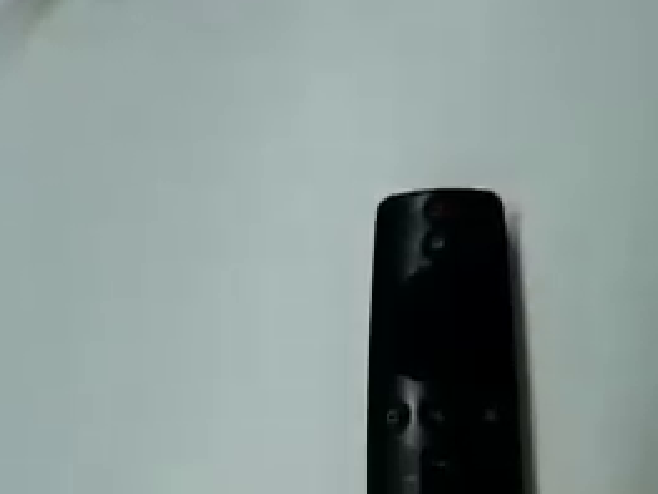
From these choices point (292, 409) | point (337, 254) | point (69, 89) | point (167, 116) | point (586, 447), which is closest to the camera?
point (586, 447)

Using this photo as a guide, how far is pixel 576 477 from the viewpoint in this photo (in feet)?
0.385

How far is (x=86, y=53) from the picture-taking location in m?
0.307

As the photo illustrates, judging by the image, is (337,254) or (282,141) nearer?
(337,254)

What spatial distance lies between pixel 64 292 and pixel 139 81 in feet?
0.392

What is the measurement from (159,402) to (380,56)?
0.522 ft

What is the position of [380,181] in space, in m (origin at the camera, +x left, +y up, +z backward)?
(-0.017, 0.022, -0.182)

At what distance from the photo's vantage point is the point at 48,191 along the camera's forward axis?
24.1 centimetres

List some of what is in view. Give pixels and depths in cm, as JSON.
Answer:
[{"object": "slim black plastic remote control", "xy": [445, 467], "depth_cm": 10.6}, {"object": "round white table", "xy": [134, 319], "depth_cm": 18.3}]

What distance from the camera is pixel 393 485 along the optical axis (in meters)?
0.107

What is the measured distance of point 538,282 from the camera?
0.148m

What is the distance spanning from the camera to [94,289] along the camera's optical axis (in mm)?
197

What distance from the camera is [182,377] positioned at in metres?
0.165

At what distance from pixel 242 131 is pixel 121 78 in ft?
0.362

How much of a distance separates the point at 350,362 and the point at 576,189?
0.302ft

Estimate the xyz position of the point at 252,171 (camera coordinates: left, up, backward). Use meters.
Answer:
(0.030, 0.029, -0.201)

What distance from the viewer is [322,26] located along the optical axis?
0.241 metres

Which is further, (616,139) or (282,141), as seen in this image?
(282,141)
